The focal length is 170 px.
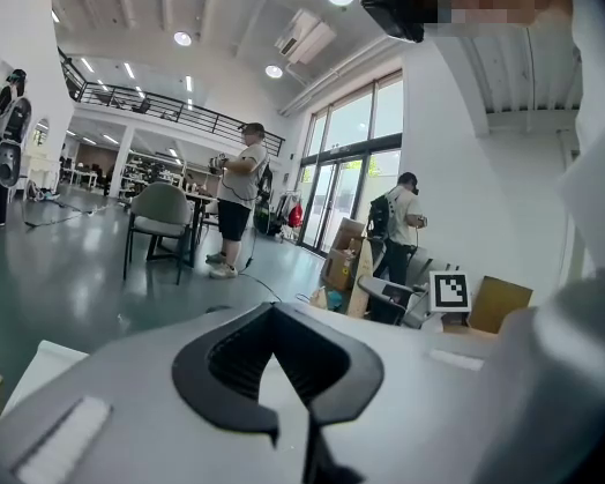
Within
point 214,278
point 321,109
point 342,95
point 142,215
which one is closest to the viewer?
point 142,215

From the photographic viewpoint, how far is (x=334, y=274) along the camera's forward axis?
7.933ft

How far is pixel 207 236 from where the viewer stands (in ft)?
10.00

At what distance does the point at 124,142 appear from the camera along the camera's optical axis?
3016mm

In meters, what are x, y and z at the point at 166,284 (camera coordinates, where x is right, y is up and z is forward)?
(-1.081, -0.385, 1.169)

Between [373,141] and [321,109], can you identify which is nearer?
[373,141]

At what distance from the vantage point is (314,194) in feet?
15.54

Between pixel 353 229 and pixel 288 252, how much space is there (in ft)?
5.50

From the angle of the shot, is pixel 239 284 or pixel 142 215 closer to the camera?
pixel 142 215

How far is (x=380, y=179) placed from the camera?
3192mm

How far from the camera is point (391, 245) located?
67.67 inches

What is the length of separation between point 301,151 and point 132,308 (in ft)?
18.94

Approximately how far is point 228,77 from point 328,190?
545.4cm

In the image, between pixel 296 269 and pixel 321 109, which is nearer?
pixel 296 269

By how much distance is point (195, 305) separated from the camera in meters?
1.11

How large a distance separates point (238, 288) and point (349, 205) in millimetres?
2954

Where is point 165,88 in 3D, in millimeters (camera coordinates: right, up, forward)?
(-5204, 6017, 3986)

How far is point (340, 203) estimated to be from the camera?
3975 mm

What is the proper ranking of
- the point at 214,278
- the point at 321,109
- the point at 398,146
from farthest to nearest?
the point at 321,109 > the point at 398,146 > the point at 214,278

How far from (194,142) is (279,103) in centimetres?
374.9

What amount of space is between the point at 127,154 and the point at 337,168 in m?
6.19

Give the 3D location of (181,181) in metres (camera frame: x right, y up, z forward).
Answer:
(-3.678, 1.799, 4.382)

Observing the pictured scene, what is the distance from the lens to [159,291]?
105.4cm
